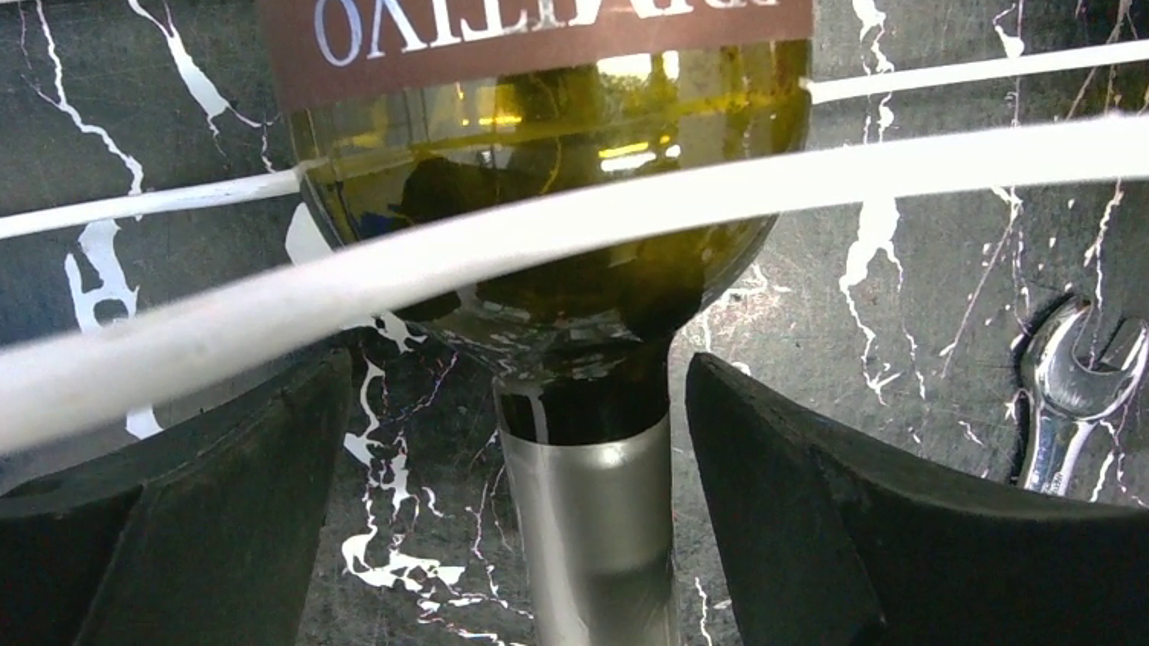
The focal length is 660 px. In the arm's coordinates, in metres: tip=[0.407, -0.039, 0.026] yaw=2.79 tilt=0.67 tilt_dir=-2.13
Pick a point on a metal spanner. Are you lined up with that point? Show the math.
Metal spanner: at (1079, 387)
Going straight down, the gripper lands at: (515, 364)
Error right in the image ≈ 0.154 m
Error up in the image ≈ -0.015 m
Image right, in the arm's axes = (cos(yaw), sin(yaw)) = (cos(2.79), sin(2.79)) = (-0.939, 0.344)
Image up, in the arm's axes = (-sin(yaw), cos(yaw)) = (-0.344, -0.939)
Move = error right × image right + error up × image up = 0.154 × (-0.939, 0.344) + (-0.015) × (-0.344, -0.939) = (-0.139, 0.067) m
Target = tip + move = (0.407, -0.039) + (-0.139, 0.067) = (0.268, 0.028) m
Length of the move = √((-0.139)² + 0.067²) = 0.154 m
Lined up (within 0.02 m)? 0.154 ≥ 0.02, so no
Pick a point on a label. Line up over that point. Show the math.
Label: at (414, 0)
Going straight down, the gripper lands at: (515, 364)
Error right in the image ≈ -0.021 m
Error up in the image ≈ 0.063 m
Image right, in the arm's axes = (cos(yaw), sin(yaw)) = (cos(2.79), sin(2.79)) = (-0.939, 0.344)
Image up, in the arm's axes = (-sin(yaw), cos(yaw)) = (-0.344, -0.939)
Move = error right × image right + error up × image up = -0.021 × (-0.939, 0.344) + 0.063 × (-0.344, -0.939) = (-0.002, -0.066) m
Target = tip + move = (0.407, -0.039) + (-0.002, -0.066) = (0.405, -0.105) m
Length of the move = √((-0.002)² + (-0.066)²) = 0.066 m
Lined up to begin with (within 0.02 m)? 0.066 ≥ 0.02, so no
